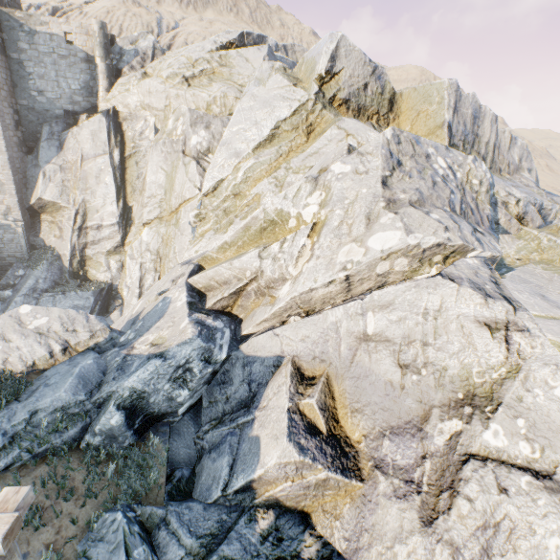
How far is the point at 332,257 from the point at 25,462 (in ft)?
26.5

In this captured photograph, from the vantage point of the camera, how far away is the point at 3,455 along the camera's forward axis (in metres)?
6.67

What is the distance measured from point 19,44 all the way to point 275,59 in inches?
731

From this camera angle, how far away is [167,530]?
5.43 m

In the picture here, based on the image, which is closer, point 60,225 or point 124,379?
point 124,379

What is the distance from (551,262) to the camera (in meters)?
10.9

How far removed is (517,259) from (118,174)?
25197 millimetres

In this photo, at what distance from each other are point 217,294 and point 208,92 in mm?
17513

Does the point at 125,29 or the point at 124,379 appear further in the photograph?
the point at 125,29

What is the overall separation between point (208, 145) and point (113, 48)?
16600mm

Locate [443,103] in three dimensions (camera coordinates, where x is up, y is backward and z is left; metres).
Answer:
(9.05, -15.36, -8.42)

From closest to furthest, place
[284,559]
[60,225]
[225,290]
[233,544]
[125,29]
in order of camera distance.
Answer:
[284,559] < [233,544] < [225,290] < [60,225] < [125,29]

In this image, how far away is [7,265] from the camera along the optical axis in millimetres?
25189

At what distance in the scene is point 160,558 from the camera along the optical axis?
5.14 metres

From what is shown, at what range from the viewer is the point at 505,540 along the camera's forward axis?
3508mm

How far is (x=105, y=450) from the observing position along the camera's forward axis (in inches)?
275

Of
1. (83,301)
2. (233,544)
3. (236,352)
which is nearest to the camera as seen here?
(233,544)

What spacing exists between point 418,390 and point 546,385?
5.71ft

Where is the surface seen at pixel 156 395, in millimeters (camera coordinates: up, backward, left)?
(-2735, -7376, 2909)

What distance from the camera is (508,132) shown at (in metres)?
19.9

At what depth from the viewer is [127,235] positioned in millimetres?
22999

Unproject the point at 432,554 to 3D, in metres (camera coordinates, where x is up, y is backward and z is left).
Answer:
(-3.28, -3.66, -1.82)

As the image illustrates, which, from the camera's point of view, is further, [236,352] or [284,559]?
[236,352]
